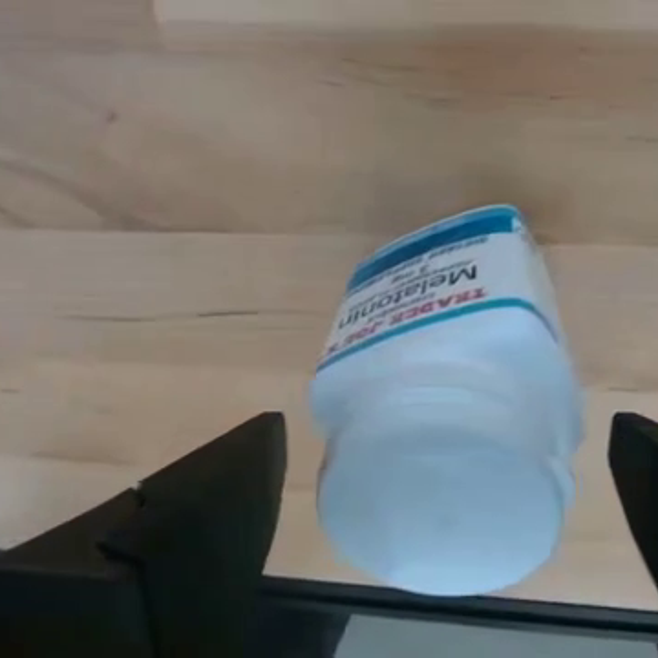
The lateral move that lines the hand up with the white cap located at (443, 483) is 0.4 cm to the left.
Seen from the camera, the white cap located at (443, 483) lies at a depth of 8.5 cm.
